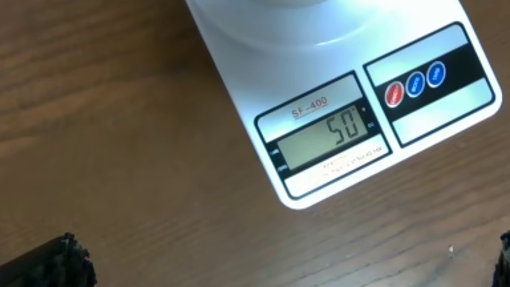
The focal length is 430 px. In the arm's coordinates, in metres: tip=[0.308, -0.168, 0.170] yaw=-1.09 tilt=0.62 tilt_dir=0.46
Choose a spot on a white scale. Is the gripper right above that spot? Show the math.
White scale: pixel (359, 76)
Spot straight below the gripper: (290, 215)
Error right in the picture ≈ 0.039 m
Error up in the picture ≈ 0.083 m
Picture right, in the arm's axes = (cos(yaw), sin(yaw)) = (cos(-1.09), sin(-1.09)) = (0.462, -0.887)
Picture up, in the arm's axes = (-sin(yaw), cos(yaw)) = (0.887, 0.462)
Move = error right × picture right + error up × picture up = 0.039 × (0.462, -0.887) + 0.083 × (0.887, 0.462) = (0.092, 0.004) m
Goal = tip + move = (0.308, -0.168) + (0.092, 0.004) = (0.400, -0.164) m
Distance to move = √(0.092² + 0.004²) = 0.092 m
Lined up (within 0.02 m)? 0.092 ≥ 0.02, so no
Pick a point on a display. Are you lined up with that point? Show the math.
Display: pixel (326, 136)
Spot straight below the gripper: (290, 215)
Error right in the picture ≈ 0.020 m
Error up in the picture ≈ 0.048 m
Picture right, in the arm's axes = (cos(yaw), sin(yaw)) = (cos(-1.09), sin(-1.09)) = (0.462, -0.887)
Picture up, in the arm's axes = (-sin(yaw), cos(yaw)) = (0.887, 0.462)
Move = error right × picture right + error up × picture up = 0.020 × (0.462, -0.887) + 0.048 × (0.887, 0.462) = (0.052, 0.004) m
Goal = tip + move = (0.308, -0.168) + (0.052, 0.004) = (0.360, -0.164) m
Distance to move = √(0.052² + 0.004²) = 0.052 m
Lined up (within 0.02 m)? 0.052 ≥ 0.02, so no
